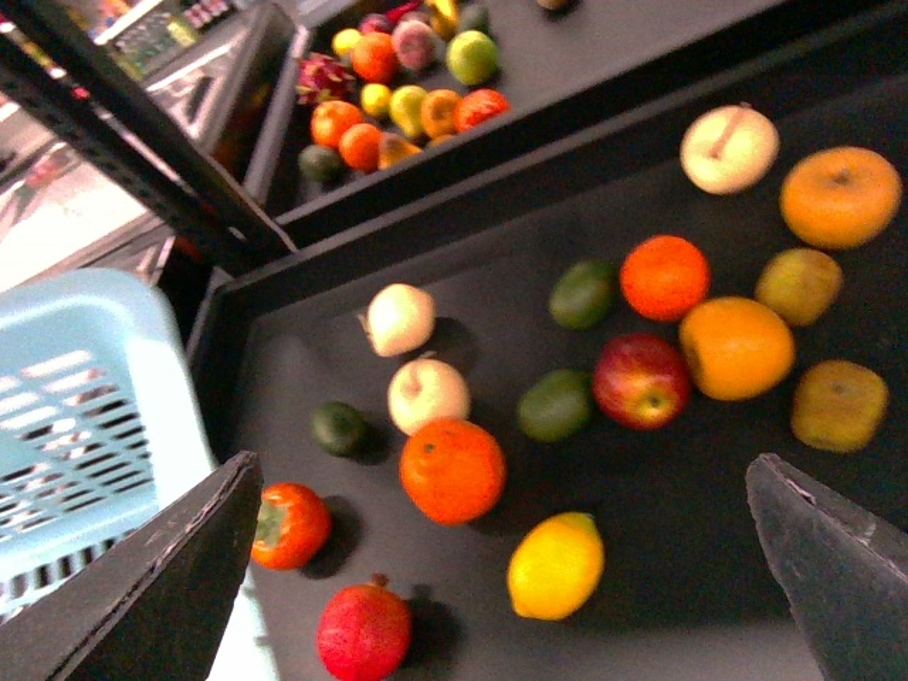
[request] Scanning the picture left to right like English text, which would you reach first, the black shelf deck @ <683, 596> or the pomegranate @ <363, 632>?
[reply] the pomegranate
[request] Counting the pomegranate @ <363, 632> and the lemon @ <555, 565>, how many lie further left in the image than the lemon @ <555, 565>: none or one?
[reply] one
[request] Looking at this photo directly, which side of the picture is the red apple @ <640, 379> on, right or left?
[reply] right
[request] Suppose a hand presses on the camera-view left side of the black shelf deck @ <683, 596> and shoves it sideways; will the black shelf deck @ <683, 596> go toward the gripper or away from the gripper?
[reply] away from the gripper
